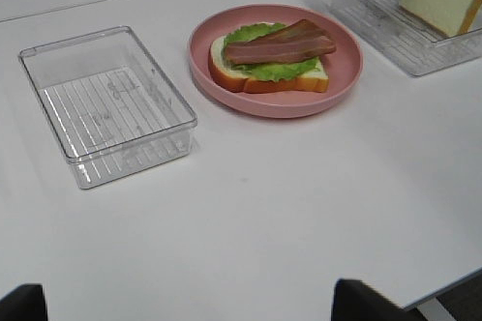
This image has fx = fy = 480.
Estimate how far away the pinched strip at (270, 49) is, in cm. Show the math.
True span ≈ 12.7 cm
Opposite edges: (230, 61), (327, 33)
Span in the image = √((327 − 230)² + (61 − 33)²) = 101 px
Distance from the camera = focal length × true span / span in the image = 480 × 12.7 / 101 = 60.4 cm
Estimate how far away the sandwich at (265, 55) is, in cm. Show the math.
True span ≈ 13.6 cm
Opposite edges: (208, 57), (321, 55)
Span in the image = √((321 − 208)² + (57 − 55)²) = 113 px
Distance from the camera = focal length × true span / span in the image = 480 × 13.6 / 113 = 57.8 cm
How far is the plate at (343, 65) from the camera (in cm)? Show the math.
True span ≈ 20.3 cm
Opposite edges: (190, 60), (362, 60)
Span in the image = 362 − 190 = 172 px
Distance from the camera = focal length × true span / span in the image = 480 × 20.3 / 172 = 56.7 cm
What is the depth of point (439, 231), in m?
0.445
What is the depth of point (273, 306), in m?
0.392
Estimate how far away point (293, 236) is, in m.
0.438
